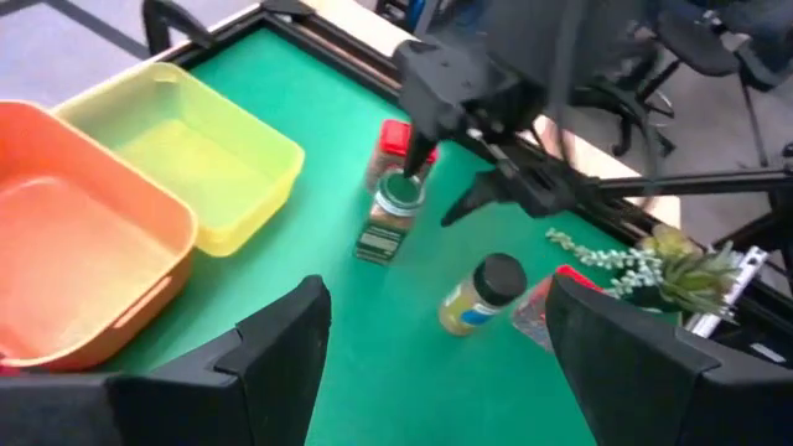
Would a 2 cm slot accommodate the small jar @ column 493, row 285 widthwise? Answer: Nope.
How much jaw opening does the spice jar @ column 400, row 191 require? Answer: About 4.0 cm.
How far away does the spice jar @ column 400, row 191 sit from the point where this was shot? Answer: About 35.8 cm.
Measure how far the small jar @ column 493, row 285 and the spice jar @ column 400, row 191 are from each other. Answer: About 11.4 cm.
